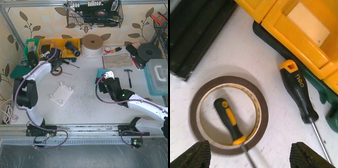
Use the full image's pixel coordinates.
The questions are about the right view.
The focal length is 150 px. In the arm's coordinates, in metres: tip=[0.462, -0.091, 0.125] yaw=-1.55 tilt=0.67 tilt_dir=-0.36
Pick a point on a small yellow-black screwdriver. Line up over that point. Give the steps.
Small yellow-black screwdriver: pixel (228, 120)
Going straight down, the gripper lands at: (230, 137)
Error right in the picture ≈ -0.004 m
Error up in the picture ≈ 0.020 m
Picture right, in the arm's axes = (cos(yaw), sin(yaw)) = (cos(-1.55), sin(-1.55)) = (0.021, -1.000)
Picture up, in the arm's axes = (-sin(yaw), cos(yaw)) = (1.000, 0.021)
Move = error right · picture right + error up · picture up = -0.004 · (0.021, -1.000) + 0.020 · (1.000, 0.021) = (0.020, 0.004) m
New position = tip + move = (0.462, -0.091) + (0.020, 0.004) = (0.482, -0.087) m
Length of the move = √(0.020² + 0.004²) = 0.02040 m
Lined up before moving (within 0.02 m)? 0.02040 ≥ 0.02, so no
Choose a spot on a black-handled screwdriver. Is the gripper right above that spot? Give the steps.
Black-handled screwdriver: pixel (299, 93)
Going straight down, the gripper lands at: (230, 137)
Error right in the picture ≈ 0.093 m
Error up in the picture ≈ 0.058 m
Picture right, in the arm's axes = (cos(yaw), sin(yaw)) = (cos(-1.55), sin(-1.55)) = (0.021, -1.000)
Picture up, in the arm's axes = (-sin(yaw), cos(yaw)) = (1.000, 0.021)
Move = error right · picture right + error up · picture up = 0.093 · (0.021, -1.000) + 0.058 · (1.000, 0.021) = (0.060, -0.092) m
New position = tip + move = (0.462, -0.091) + (0.060, -0.092) = (0.522, -0.183) m
Length of the move = √(0.060² + (-0.092)²) = 0.110 m
Lined up (within 0.02 m)? 0.110 ≥ 0.02, so no
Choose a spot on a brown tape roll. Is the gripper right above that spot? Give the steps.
Brown tape roll: pixel (262, 118)
Going straight down, the gripper lands at: (230, 137)
Error right in the picture ≈ 0.041 m
Error up in the picture ≈ 0.023 m
Picture right, in the arm's axes = (cos(yaw), sin(yaw)) = (cos(-1.55), sin(-1.55)) = (0.021, -1.000)
Picture up, in the arm's axes = (-sin(yaw), cos(yaw)) = (1.000, 0.021)
Move = error right · picture right + error up · picture up = 0.041 · (0.021, -1.000) + 0.023 · (1.000, 0.021) = (0.024, -0.041) m
New position = tip + move = (0.462, -0.091) + (0.024, -0.041) = (0.486, -0.132) m
Length of the move = √(0.024² + (-0.041)²) = 0.048 m
Lined up (within 0.02 m)? 0.048 ≥ 0.02, so no
